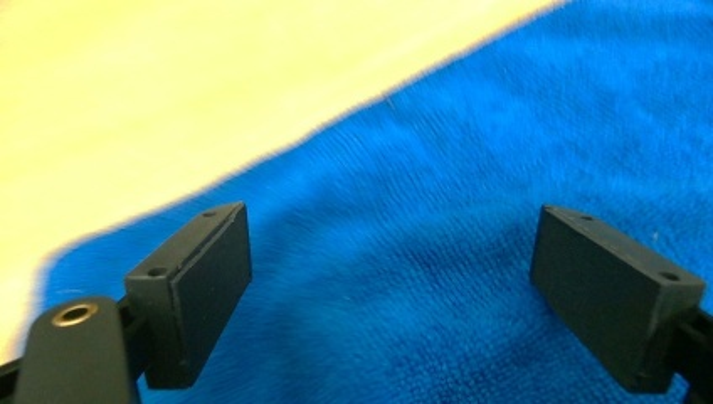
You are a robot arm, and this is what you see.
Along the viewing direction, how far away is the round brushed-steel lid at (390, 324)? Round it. I don't see the round brushed-steel lid anywhere in the frame.
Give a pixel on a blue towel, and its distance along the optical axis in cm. (471, 221), 12 cm
